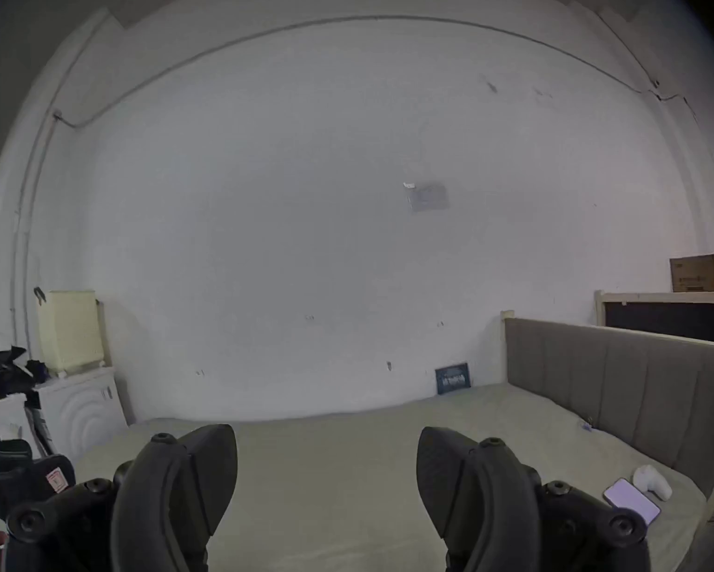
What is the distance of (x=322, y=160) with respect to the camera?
50.32 inches

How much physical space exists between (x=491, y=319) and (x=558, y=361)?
500 mm

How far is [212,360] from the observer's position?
3.852 feet

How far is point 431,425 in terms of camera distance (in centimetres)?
86.1

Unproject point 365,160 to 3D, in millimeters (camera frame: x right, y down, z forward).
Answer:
(55, -649, 1284)

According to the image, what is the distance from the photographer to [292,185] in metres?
1.264

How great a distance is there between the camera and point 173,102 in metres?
1.323

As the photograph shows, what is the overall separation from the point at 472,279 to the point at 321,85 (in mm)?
1407

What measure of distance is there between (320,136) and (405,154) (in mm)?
459

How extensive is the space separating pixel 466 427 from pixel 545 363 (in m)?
0.390

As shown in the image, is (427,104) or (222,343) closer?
(222,343)

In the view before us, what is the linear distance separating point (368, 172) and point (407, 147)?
0.272m

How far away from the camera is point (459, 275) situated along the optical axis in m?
1.246

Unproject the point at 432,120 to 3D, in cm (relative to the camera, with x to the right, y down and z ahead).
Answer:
(44.9, -95.6, 131.4)

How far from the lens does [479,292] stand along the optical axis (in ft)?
4.065

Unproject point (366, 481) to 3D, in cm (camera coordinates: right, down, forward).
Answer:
(4.1, 52.7, 58.9)

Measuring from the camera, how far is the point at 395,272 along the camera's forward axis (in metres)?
1.241

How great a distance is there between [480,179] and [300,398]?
1.471 meters

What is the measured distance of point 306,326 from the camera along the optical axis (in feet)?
3.949

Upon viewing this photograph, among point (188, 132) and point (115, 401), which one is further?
point (188, 132)

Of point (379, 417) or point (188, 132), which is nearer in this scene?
point (379, 417)
